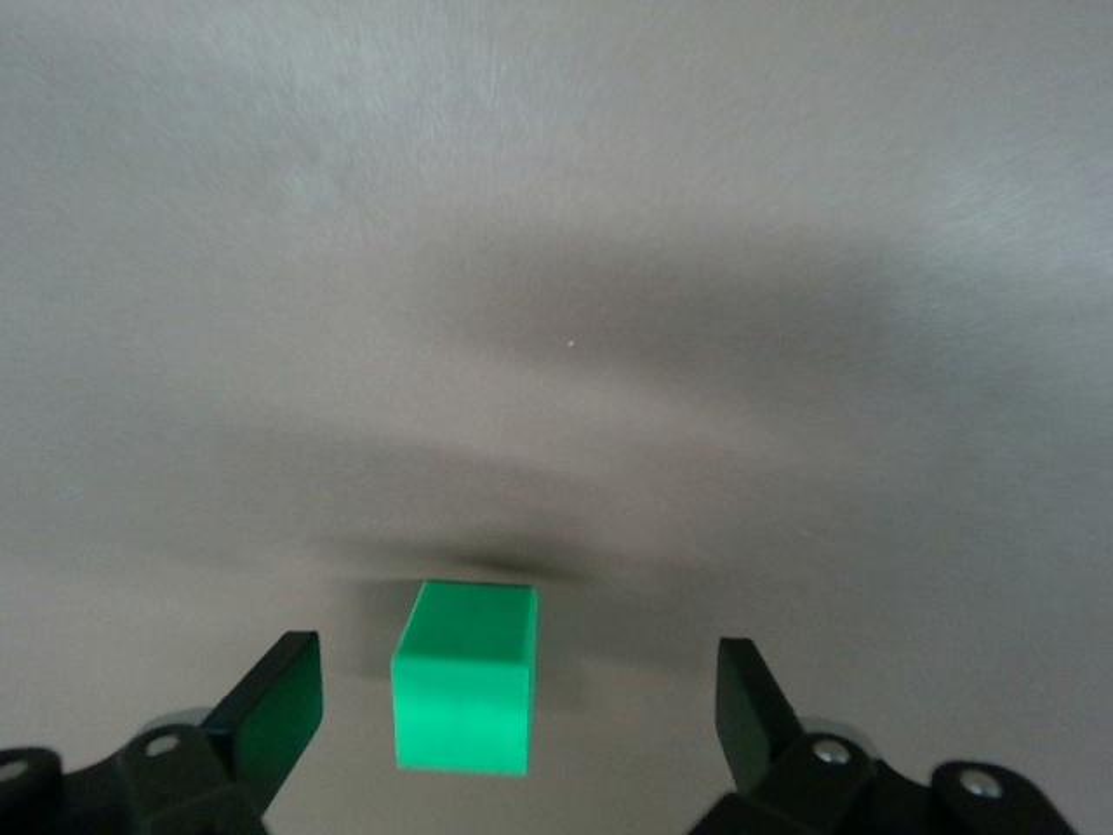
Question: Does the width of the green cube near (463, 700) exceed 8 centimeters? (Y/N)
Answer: N

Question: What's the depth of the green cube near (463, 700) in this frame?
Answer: approximately 167 millimeters

